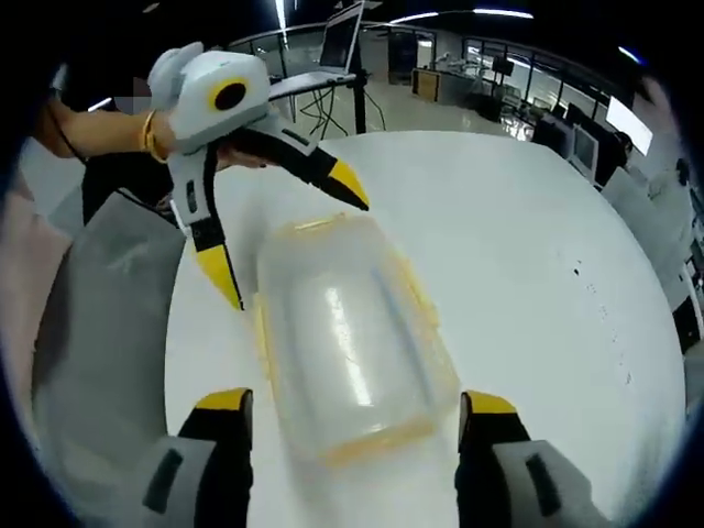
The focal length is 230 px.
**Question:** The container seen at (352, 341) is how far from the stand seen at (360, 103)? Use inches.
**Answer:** 30.8 inches

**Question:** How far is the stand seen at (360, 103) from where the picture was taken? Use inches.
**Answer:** 24.3 inches

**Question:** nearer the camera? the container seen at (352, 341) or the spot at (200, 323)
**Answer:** The container seen at (352, 341)

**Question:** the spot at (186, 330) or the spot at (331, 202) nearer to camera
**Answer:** The spot at (186, 330)

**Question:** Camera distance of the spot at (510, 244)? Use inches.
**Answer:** 10.7 inches

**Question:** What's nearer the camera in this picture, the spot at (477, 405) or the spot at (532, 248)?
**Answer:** The spot at (477, 405)

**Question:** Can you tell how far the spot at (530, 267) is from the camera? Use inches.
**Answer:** 9.8 inches

